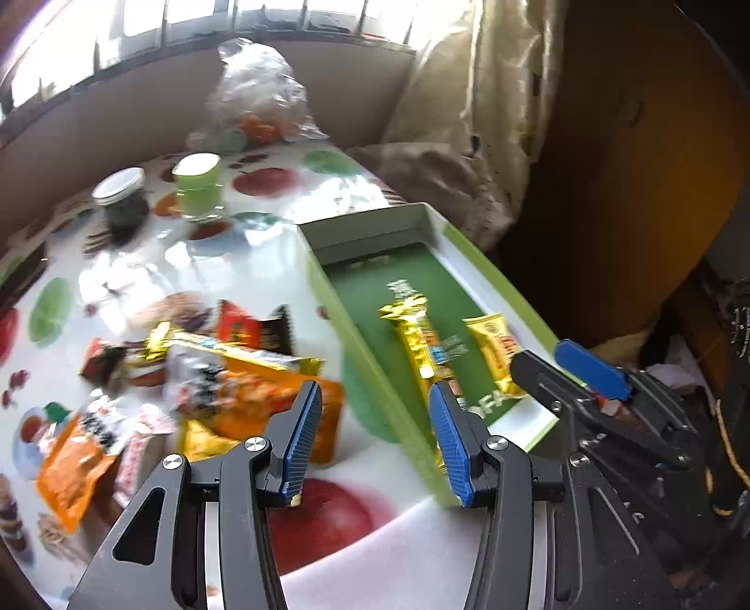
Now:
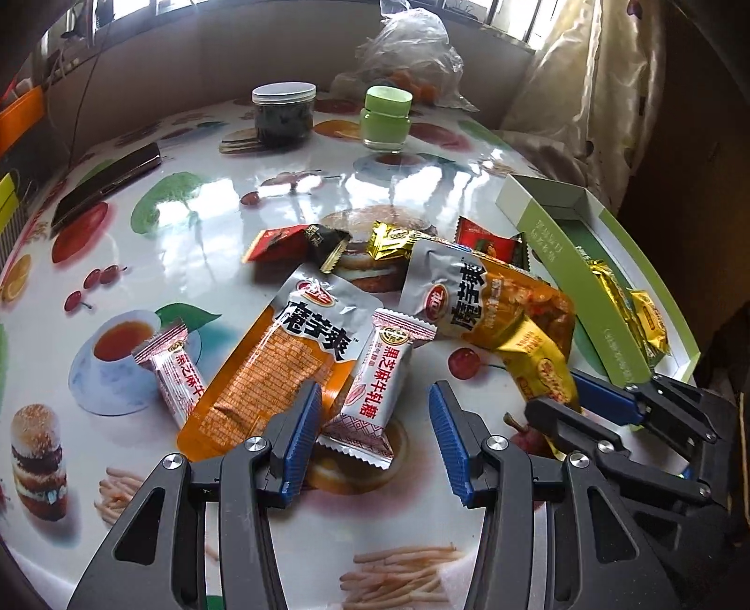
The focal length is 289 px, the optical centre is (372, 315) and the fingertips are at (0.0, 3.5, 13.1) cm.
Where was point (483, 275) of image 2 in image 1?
[218, 375]
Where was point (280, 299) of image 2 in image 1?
[83, 409]
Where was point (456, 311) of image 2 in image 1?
[198, 409]
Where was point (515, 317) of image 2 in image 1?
[248, 412]
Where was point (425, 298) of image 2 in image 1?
[176, 398]
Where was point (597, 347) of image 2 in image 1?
[387, 421]
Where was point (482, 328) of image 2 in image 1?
[221, 424]
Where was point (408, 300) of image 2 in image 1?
[167, 398]
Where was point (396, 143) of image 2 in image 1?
[211, 212]
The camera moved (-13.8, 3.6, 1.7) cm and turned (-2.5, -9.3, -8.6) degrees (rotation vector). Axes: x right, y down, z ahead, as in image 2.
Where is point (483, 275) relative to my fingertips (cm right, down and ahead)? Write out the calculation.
Same point in image 1: (218, 375)
Lens distortion: too large to triangulate
Depth: about 15.7 cm
Right of the camera: about 6.4 cm
Down from the camera: about -2.3 cm
From the fingertips = (right, down, depth) - fingertips = (6.4, -2.3, 15.7) - (0.0, 3.5, 13.1) = (6.4, -5.8, 2.6) cm
Between the fingers? no
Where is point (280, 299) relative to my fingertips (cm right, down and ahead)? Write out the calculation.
Same point in image 1: (83, 409)
Lens distortion: too large to triangulate
Depth: about 14.3 cm
Right of the camera: about -4.8 cm
Down from the camera: about -0.8 cm
From the fingertips = (right, down, depth) - fingertips = (-4.8, -0.8, 14.3) - (0.0, 3.5, 13.1) = (-4.8, -4.3, 1.2) cm
Between the fingers? no
